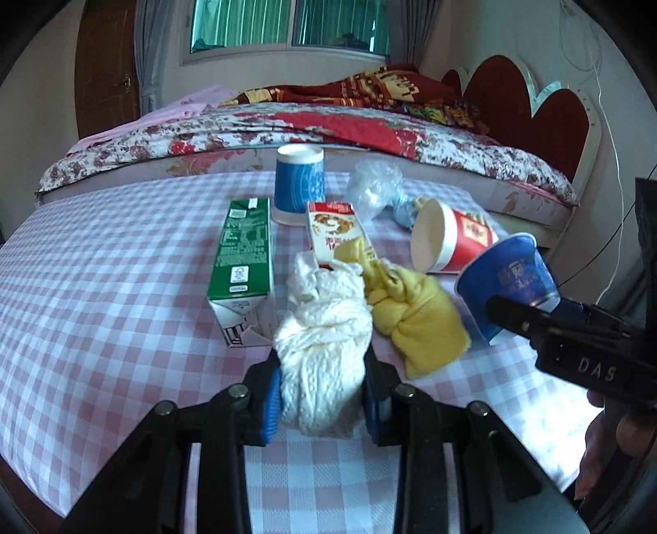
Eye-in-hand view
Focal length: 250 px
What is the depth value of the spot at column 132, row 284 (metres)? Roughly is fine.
It's roughly 0.20 metres from the lens.
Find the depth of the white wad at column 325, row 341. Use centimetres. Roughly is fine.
9 centimetres from the camera.
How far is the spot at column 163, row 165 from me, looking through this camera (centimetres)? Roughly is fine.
42 centimetres from the camera.
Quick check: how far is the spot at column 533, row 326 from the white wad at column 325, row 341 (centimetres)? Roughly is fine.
I'd say 11 centimetres.
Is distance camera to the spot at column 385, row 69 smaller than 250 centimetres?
Yes
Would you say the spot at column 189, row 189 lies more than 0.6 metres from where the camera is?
No
